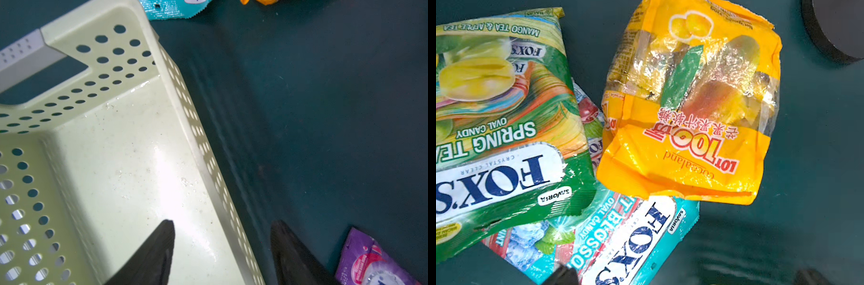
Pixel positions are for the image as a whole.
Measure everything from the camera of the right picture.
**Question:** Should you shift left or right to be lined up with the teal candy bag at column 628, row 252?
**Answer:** left

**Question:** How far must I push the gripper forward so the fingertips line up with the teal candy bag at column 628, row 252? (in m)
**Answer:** about 0.088 m

